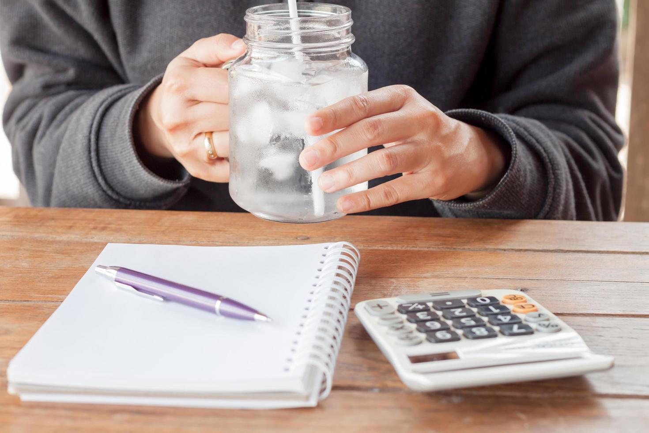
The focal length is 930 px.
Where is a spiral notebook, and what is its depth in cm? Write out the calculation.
Position in the image: (191, 338)
Endpoints: (9, 364), (347, 307)
Size in pixels = sqrt((347 - 9)**2 + (364 - 307)**2) = 343 px
Real size ~ 21.4 cm
Distance from the camera = focal length * real size / size in pixels = 930 * 21.4 / 343 = 58.0 cm
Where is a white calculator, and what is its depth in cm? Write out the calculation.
Position in the image: (474, 338)
Endpoints: (365, 328), (613, 359)
Size in pixels = sqrt((613 - 365)**2 + (359 - 328)**2) = 250 px
Real size ~ 15.3 cm
Distance from the camera = focal length * real size / size in pixels = 930 * 15.3 / 250 = 56.9 cm
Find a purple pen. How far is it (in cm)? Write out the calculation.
Position in the image: (179, 293)
Endpoints: (95, 269), (270, 319)
Size in pixels = sqrt((270 - 95)**2 + (319 - 269)**2) = 182 px
Real size ~ 12.3 cm
Distance from the camera = focal length * real size / size in pixels = 930 * 12.3 / 182 = 62.9 cm
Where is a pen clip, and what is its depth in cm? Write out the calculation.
Position in the image: (137, 291)
Endpoints: (115, 283), (164, 300)
Size in pixels = sqrt((164 - 115)**2 + (300 - 283)**2) = 52 px
Real size ~ 3.6 cm
Distance from the camera = focal length * real size / size in pixels = 930 * 3.6 / 52 = 64.4 cm
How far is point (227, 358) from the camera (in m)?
0.56
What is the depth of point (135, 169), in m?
0.89
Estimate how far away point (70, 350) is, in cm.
56.9
